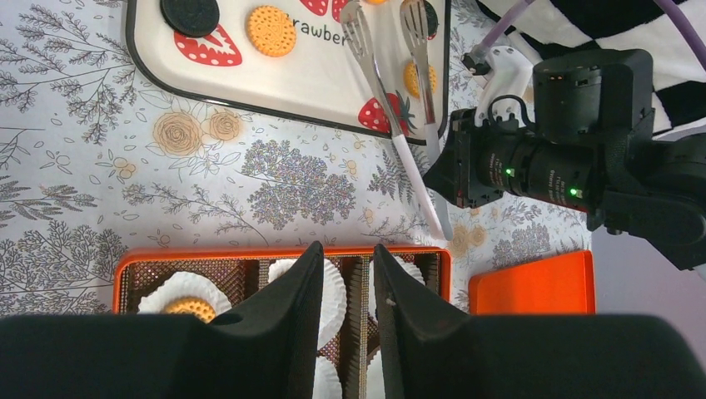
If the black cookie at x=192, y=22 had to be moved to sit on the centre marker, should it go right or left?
Right

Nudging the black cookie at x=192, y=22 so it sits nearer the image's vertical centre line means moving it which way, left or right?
Right

